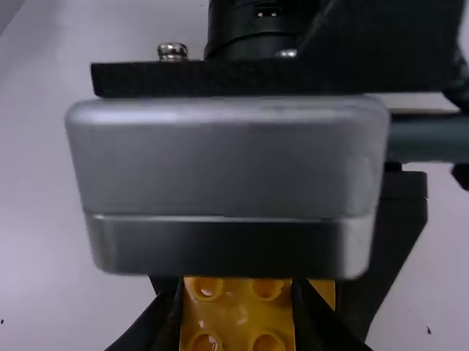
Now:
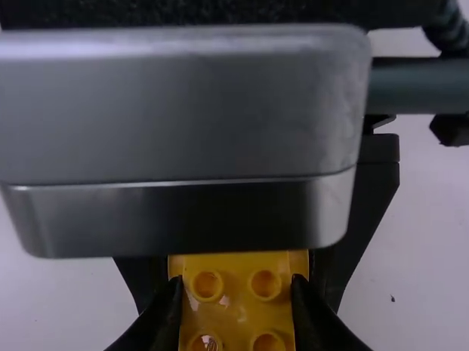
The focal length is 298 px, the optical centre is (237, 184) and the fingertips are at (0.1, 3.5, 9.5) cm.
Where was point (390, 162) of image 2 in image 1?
[418, 199]
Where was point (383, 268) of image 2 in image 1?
[418, 299]
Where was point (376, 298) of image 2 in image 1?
[411, 329]
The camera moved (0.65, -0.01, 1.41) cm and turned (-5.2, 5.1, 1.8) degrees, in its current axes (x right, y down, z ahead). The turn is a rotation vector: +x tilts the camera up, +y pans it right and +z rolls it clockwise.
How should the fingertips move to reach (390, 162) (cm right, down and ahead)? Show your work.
In image 1: (418, 199)
Lens distortion: small
Corrected for the turn = (418, 199) rotated by (5.2, -5.1, -1.8) degrees = (383, 167)
Parallax in x = 383 − 390 = -7 px, too small to triangulate
Estimated depth ≈ 8.5 cm
Right of the camera = (x − centre x) × depth ÷ focal length = (390 − 237) × 8.5 ÷ 298 = 4.4 cm
Down from the camera = (y − centre y) × depth ÷ focal length = (162 − 184) × 8.5 ÷ 298 = -0.6 cm
From the fingertips = (right, down, depth) − fingertips = (4.4, -0.6, 8.5) − (0.1, 3.5, 9.5) = (4.3, -4.1, -1.0) cm
Between the fingers? no
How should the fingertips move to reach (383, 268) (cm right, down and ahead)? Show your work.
In image 1: (418, 299)
Lens distortion: small
Corrected for the turn = (418, 299) rotated by (5.2, -5.1, -1.8) degrees = (382, 259)
Parallax in y = 259 − 268 = -9 px, too small to triangulate
Estimated depth ≈ 14.0 cm
Right of the camera = (x − centre x) × depth ÷ focal length = (383 − 237) × 14.0 ÷ 298 = 6.9 cm
Down from the camera = (y − centre y) × depth ÷ focal length = (268 − 184) × 14.0 ÷ 298 = 3.9 cm
From the fingertips = (right, down, depth) − fingertips = (6.9, 3.9, 14.0) − (0.1, 3.5, 9.5) = (6.8, 0.4, 4.5) cm
Between the fingers? no
